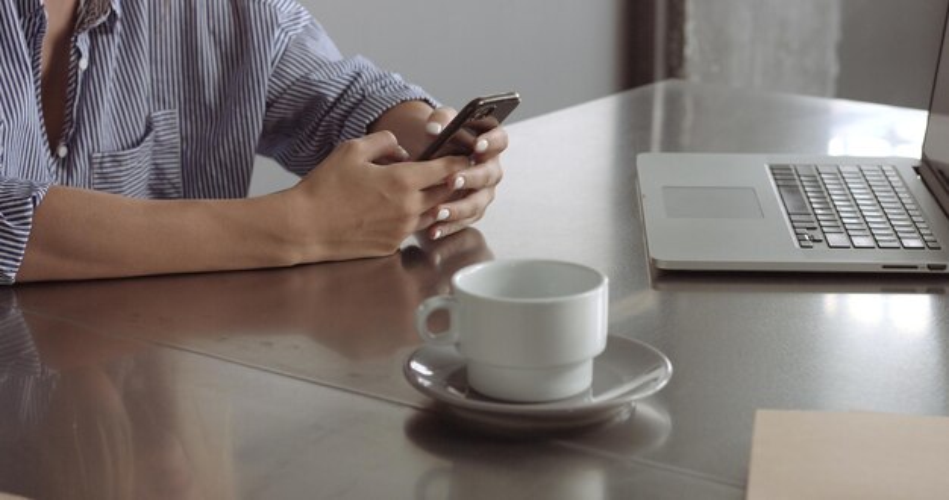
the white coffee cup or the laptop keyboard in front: the white coffee cup
